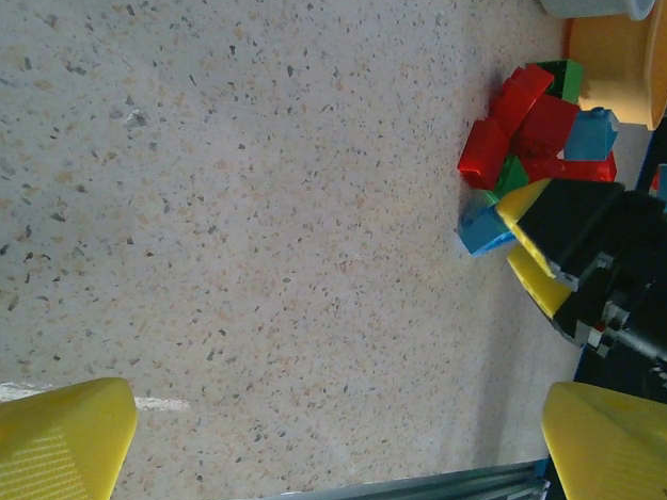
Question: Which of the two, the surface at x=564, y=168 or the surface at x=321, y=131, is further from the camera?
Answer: the surface at x=564, y=168

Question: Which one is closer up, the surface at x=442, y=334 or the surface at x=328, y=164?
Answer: the surface at x=328, y=164

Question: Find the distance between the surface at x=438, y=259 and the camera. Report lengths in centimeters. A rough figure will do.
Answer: roughly 29 cm

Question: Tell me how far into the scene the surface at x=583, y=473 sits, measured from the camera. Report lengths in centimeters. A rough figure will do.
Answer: roughly 8 cm

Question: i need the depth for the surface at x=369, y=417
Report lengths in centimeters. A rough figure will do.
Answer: roughly 27 cm

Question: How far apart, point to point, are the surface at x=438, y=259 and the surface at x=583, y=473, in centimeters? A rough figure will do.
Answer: roughly 22 cm

